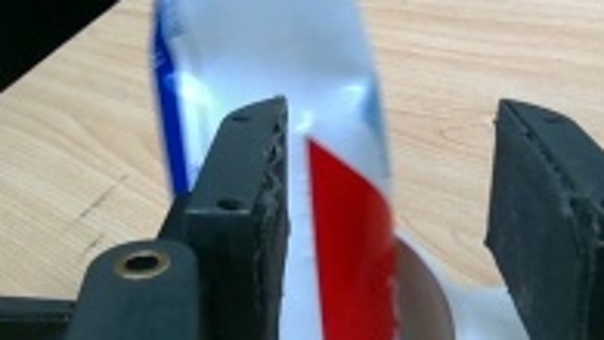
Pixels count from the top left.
Prompt: I'd like the distance from the camera to the spot at 1,329.
[A] 0.487 m [B] 0.340 m [C] 0.238 m [D] 0.697 m
Response: [C] 0.238 m

Prompt: Which of the spot at 435,193 and the spot at 103,171 is the camera farther from?
[A] the spot at 435,193 [B] the spot at 103,171
Response: [B] the spot at 103,171

Prompt: For this image, determine the depth of the spot at 60,270.
[A] 0.662 m [B] 3.041 m [C] 0.309 m [D] 1.419 m
Response: [C] 0.309 m

Prompt: Given the spot at 478,1 and the spot at 475,217, return the one farther from the camera.
[A] the spot at 478,1 [B] the spot at 475,217
Response: [A] the spot at 478,1

Prompt: Work out how far the spot at 475,217 is from the spot at 494,100.
[A] 0.159 m [B] 0.106 m [C] 0.071 m [D] 0.047 m
Response: [C] 0.071 m

